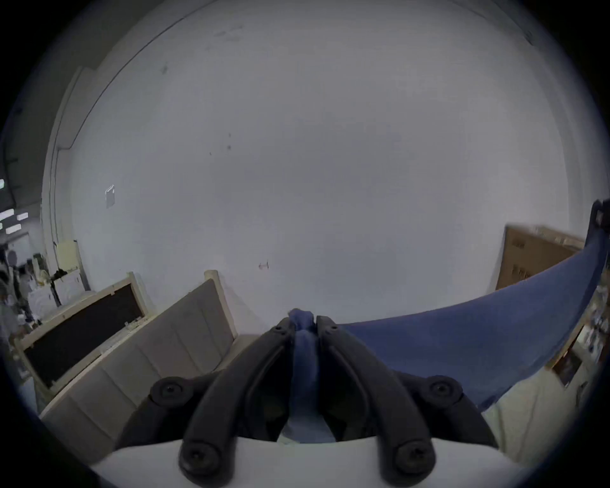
Pixel (268, 303) has a depth from the camera of 81.3cm.
When pixel (301, 147) and pixel (282, 239) are compared by camera distance, the farther is pixel (282, 239).
Taking depth into account, pixel (301, 147) and pixel (429, 194) are 53.5cm apart.
